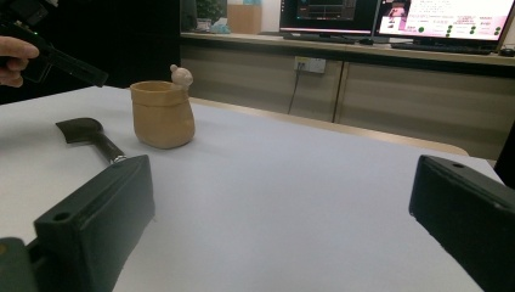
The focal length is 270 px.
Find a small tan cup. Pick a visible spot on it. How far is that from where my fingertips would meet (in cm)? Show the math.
Where the fingertips would meet: at (278, 161), depth ≈ 11.2 cm
Small tan cup: at (162, 107), depth ≈ 33.5 cm
Ahead = object depth - fingertip depth = 33.5 - 11.2 = 22.3 cm
Right of the fingertips ≈ -13.0 cm
Down from the fingertips ≈ -5.5 cm
Total distance = √(ahead² + right² + down²) = √(22.3² + (-13.0)² + (-5.5)²) = 26.4 cm
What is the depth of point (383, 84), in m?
1.373
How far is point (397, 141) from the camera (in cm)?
47.5
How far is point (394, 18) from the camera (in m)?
1.487
